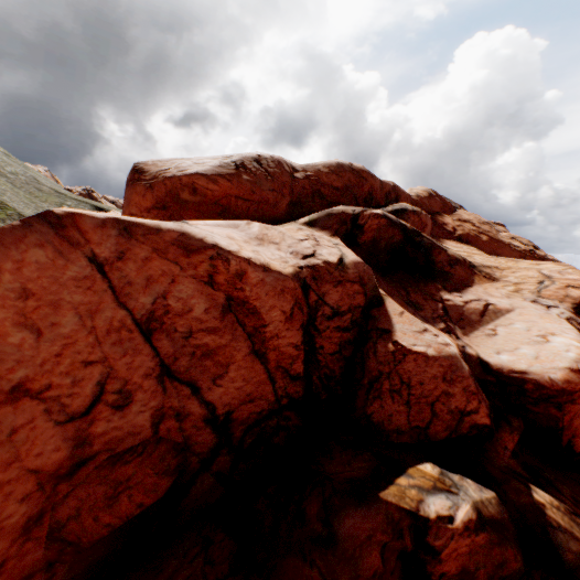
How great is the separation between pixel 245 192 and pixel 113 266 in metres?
13.4

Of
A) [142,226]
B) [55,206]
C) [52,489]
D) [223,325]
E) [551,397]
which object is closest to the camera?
[52,489]

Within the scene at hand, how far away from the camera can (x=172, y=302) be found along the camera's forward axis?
13.2 meters

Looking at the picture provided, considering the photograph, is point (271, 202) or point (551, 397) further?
point (271, 202)

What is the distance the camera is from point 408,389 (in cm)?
1484

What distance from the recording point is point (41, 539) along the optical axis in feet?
32.5

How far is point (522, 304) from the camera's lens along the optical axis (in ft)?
65.7

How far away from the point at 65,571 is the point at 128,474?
2720 mm

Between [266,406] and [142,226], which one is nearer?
[142,226]

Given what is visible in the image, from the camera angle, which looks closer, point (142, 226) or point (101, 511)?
point (101, 511)

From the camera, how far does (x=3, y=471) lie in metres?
9.26

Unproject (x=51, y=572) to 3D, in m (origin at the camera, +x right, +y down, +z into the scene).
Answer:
(-6.67, 7.86, 10.01)

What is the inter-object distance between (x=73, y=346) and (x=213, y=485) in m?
7.58

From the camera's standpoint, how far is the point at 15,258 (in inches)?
394

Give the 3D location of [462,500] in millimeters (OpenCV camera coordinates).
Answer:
(5353, 6498, 11477)

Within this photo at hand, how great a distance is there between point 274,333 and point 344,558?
25.5 feet

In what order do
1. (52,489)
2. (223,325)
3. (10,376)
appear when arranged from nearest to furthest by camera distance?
1. (10,376)
2. (52,489)
3. (223,325)

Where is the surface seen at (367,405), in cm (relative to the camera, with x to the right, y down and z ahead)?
(326, 482, 1526)

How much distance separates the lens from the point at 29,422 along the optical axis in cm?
987

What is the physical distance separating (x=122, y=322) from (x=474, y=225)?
33.7m

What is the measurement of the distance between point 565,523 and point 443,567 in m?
4.95

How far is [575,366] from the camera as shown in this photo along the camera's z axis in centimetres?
1536

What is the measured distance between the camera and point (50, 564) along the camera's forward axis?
10005 mm
